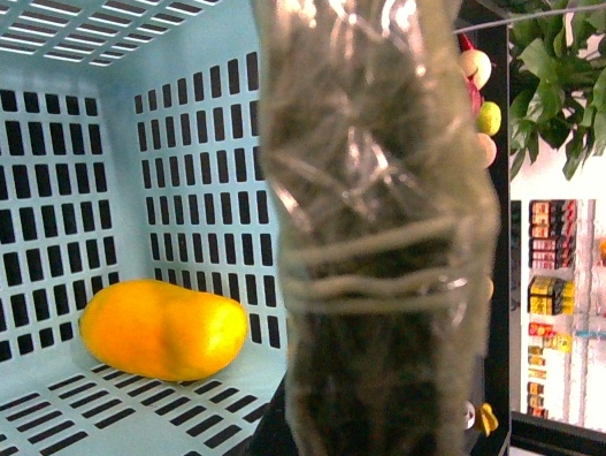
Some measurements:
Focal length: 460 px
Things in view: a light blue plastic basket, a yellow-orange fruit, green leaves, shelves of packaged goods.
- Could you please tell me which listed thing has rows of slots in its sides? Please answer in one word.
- Basket
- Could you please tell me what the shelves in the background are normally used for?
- They are normally used for storing and displaying goods.
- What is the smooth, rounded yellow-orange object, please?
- A mango-like fruit
- Is point [43, 325] at less than 20 centimetres from the camera? Yes or no?
- no
- Tell me if the yellow-orange mango at [163, 331] is nearer to the camera than 20 centimetres. Yes or no?
- no
